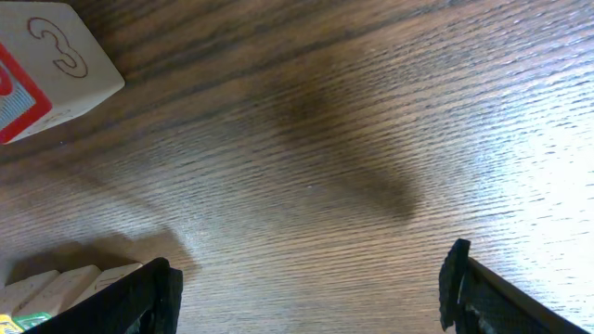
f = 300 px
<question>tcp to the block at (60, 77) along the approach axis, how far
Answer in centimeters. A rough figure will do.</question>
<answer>2</answer>
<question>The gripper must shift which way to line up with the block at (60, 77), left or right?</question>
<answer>left</answer>
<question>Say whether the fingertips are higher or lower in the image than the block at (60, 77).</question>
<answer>lower</answer>
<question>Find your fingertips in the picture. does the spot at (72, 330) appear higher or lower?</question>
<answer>lower</answer>
